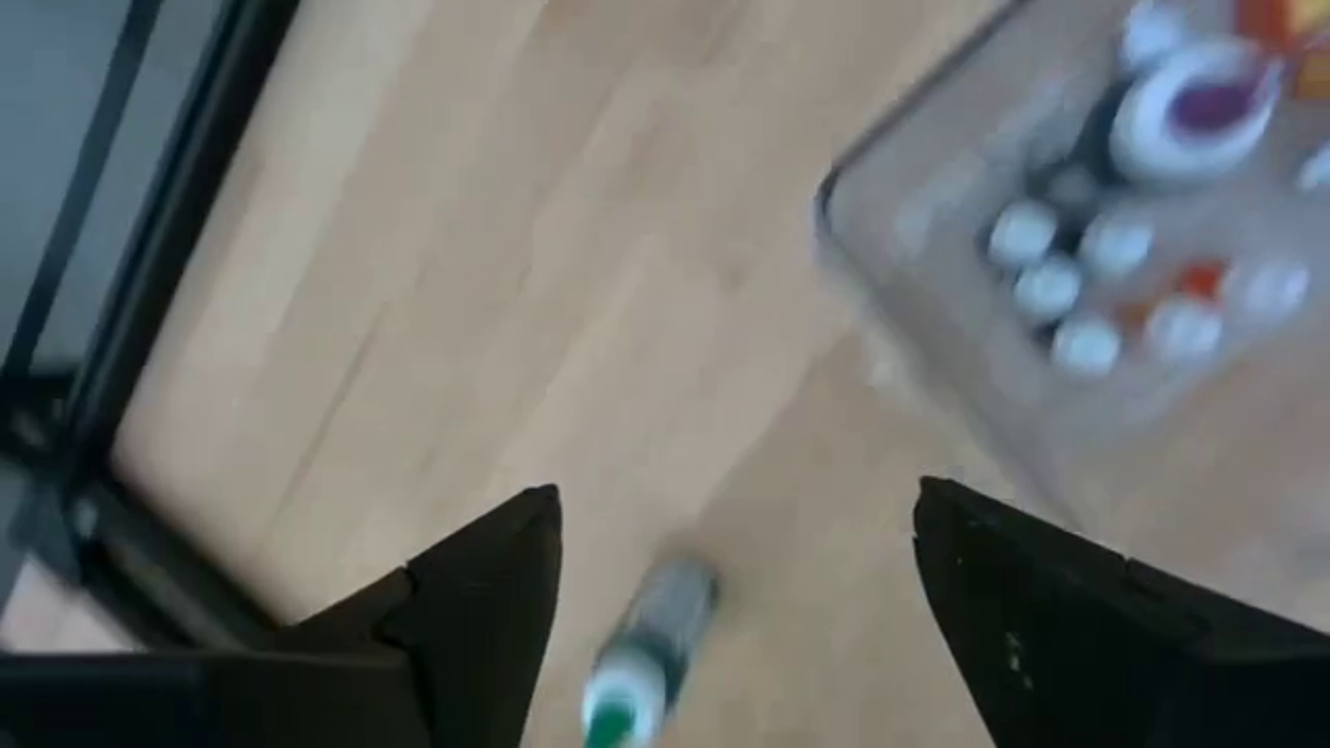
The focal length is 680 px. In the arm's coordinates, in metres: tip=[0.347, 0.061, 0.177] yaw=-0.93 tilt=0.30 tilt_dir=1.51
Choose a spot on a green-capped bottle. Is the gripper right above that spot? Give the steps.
Green-capped bottle: at (641, 676)
Where the gripper would land: (795, 357)
Offset right in the image ≈ -0.046 m
Offset up in the image ≈ -0.102 m
Image right, in the arm's axes = (cos(yaw), sin(yaw)) = (cos(-0.93), sin(-0.93)) = (0.598, -0.802)
Image up, in the arm's axes = (-sin(yaw), cos(yaw)) = (0.802, 0.598)
Move = offset right × image right + offset up × image up = -0.046 × (0.598, -0.802) + (-0.102) × (0.802, 0.598) = (-0.109, -0.024) m
Goal = tip + move = (0.347, 0.061) + (-0.109, -0.024) = (0.238, 0.037) m
Length of the move = √((-0.109)² + (-0.024)²) = 0.112 m
Lined up (within 0.02 m)? 0.112 ≥ 0.02, so no
